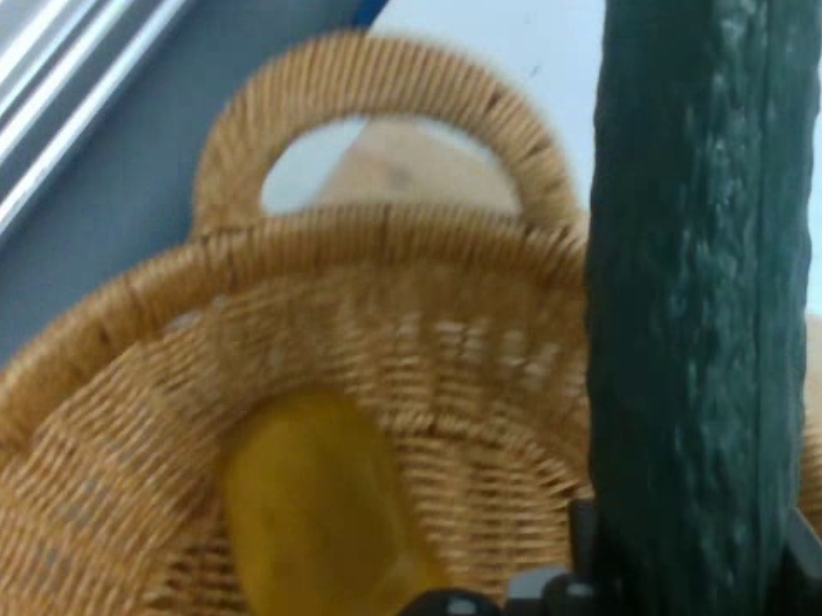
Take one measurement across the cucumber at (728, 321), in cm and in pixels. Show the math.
True size ≈ 3.0 cm
Edges: (588, 313), (805, 326)
Size in the image = sqrt((805 - 588)^2 + (326 - 313)^2) = 217 px
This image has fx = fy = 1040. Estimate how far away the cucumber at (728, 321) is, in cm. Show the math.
Distance from the camera = focal length * true size / size in the image = 1040 * 3.0 / 217 = 14.4 cm
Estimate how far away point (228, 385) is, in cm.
32.7
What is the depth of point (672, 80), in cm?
13.7
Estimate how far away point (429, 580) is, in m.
0.29
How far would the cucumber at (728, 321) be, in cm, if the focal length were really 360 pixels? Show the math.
Distance from the camera = focal length * true size / size in the image = 360 * 3.0 / 217 = 5.0 cm
